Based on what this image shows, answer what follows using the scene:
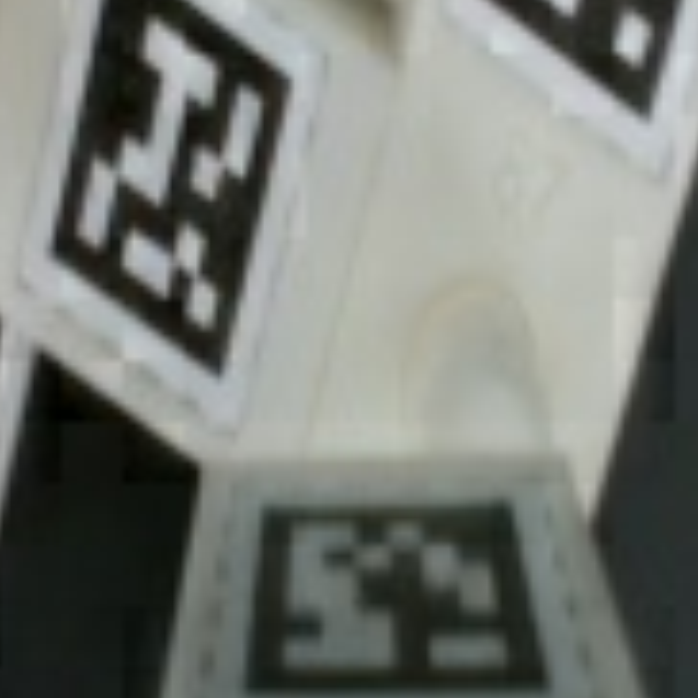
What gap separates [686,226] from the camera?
0.231 metres

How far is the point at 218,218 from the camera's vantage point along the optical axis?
12.6 cm

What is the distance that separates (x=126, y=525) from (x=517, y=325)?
128 millimetres

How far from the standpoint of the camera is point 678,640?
0.243 m

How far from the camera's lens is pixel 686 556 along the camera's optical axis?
0.241m

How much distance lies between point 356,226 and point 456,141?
1.1 cm

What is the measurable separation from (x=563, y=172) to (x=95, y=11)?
49 mm

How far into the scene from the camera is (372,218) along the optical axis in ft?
0.413

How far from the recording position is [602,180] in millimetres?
126

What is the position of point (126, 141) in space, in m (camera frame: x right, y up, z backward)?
(-0.023, 0.012, -0.125)

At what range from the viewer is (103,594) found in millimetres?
237

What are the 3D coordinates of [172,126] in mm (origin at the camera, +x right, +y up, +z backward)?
(-18, 13, -125)

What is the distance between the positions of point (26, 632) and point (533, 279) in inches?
5.62

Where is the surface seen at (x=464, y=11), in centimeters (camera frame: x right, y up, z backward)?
(1.2, 1.9, -12.3)

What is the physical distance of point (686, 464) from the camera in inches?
9.38

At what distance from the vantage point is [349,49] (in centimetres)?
12.4
